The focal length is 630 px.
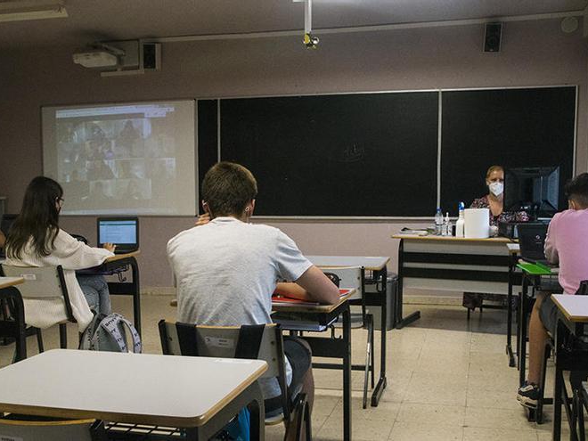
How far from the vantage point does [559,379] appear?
2548mm

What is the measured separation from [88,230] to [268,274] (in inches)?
211

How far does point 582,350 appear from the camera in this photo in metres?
2.54

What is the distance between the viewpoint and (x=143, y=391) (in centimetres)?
134

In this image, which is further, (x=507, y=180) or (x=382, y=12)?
(x=382, y=12)

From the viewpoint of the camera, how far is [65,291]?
3215 millimetres

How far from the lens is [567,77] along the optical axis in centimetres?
580

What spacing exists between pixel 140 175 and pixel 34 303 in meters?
3.64

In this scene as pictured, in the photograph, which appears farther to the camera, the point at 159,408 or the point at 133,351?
the point at 133,351

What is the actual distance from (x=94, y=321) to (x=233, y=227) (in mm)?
1078

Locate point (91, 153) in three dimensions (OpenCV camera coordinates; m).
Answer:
(-2.25, -0.74, 6.85)

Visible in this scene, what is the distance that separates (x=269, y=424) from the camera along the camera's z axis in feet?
6.50

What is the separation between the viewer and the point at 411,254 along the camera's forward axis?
17.2ft

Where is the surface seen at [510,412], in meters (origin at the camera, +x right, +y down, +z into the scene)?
(1.10, 0.98, 3.28)

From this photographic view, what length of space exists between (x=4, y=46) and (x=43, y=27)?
112 cm

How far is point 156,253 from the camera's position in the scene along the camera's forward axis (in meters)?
6.75

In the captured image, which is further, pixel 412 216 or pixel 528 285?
pixel 412 216

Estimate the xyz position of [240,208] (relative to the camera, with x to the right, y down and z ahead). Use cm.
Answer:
(-19, -4, 216)

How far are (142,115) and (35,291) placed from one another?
3.81 m

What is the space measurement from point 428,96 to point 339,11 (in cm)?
120

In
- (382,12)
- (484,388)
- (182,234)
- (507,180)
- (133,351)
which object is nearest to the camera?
(182,234)

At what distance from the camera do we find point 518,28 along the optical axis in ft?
19.1

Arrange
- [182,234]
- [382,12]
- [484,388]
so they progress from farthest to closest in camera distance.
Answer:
[382,12]
[484,388]
[182,234]
